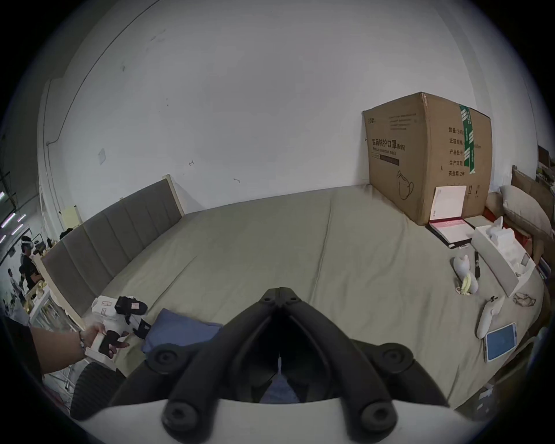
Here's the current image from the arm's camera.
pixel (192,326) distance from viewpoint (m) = 0.325
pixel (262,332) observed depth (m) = 0.069
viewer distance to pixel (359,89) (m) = 0.732
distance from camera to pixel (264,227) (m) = 0.742
